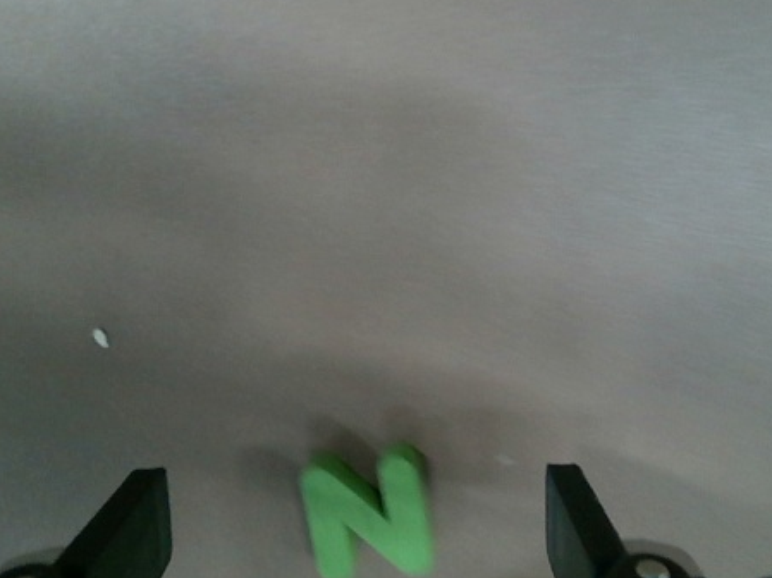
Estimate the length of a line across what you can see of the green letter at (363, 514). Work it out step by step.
True span ≈ 3.1 cm
Edges: (308, 522), (426, 507)
Apparent span = sqrt((426 - 308)^2 + (522 - 507)^2) = 119 px
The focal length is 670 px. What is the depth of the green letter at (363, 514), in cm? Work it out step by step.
Distance from the camera = focal length * true span / apparent span = 670 * 3.1 / 119 = 17.5 cm
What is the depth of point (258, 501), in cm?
17.8
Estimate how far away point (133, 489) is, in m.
0.136
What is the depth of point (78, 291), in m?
0.174
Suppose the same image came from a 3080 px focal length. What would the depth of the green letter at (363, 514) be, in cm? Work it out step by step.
Distance from the camera = focal length * true span / apparent span = 3080 * 3.1 / 119 = 80.2 cm
